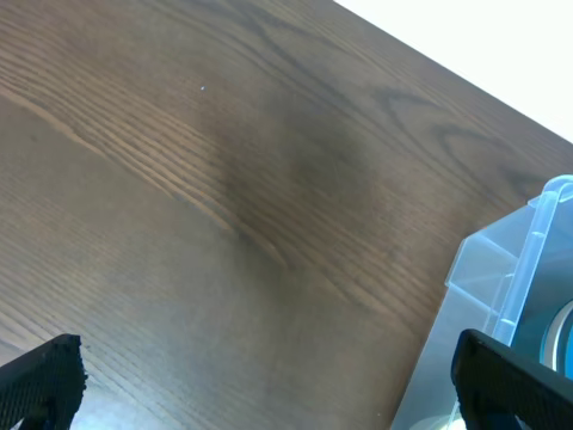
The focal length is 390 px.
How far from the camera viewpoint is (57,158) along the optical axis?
376mm

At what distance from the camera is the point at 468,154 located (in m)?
0.502

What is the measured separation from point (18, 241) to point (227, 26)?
1.108ft

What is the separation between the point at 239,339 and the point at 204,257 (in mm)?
87

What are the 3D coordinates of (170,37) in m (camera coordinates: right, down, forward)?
(-0.138, -0.210, 0.448)

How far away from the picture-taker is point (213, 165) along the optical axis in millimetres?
414

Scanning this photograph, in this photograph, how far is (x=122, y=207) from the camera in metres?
0.378

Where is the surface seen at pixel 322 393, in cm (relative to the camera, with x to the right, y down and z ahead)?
(3.4, 17.2, 37.5)

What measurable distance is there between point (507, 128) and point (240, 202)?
376 millimetres

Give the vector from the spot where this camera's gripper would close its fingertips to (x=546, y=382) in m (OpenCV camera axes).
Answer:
(0.052, -0.005, -0.026)

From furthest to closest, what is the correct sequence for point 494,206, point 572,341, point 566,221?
point 494,206 → point 566,221 → point 572,341

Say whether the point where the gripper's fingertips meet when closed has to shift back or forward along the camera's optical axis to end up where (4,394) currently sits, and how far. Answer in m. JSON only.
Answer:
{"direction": "back", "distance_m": 0.031}

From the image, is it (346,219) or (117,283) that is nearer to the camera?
(117,283)

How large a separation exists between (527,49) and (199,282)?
1.523ft

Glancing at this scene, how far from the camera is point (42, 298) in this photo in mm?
337

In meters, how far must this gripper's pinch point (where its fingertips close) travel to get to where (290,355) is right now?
0.301

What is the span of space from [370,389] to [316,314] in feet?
0.293

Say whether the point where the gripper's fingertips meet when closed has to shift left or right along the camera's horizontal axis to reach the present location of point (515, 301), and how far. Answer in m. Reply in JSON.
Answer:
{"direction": "right", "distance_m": 0.176}

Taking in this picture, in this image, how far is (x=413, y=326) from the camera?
417 mm

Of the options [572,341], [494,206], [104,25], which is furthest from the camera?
[494,206]

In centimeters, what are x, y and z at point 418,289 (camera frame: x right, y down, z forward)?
(14.2, 8.1, 43.1)

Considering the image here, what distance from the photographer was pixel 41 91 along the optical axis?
0.392 m

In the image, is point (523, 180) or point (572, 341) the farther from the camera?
point (523, 180)

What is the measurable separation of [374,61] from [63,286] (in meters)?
0.446

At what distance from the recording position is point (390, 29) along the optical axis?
20.76 inches

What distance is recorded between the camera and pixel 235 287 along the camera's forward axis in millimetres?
383
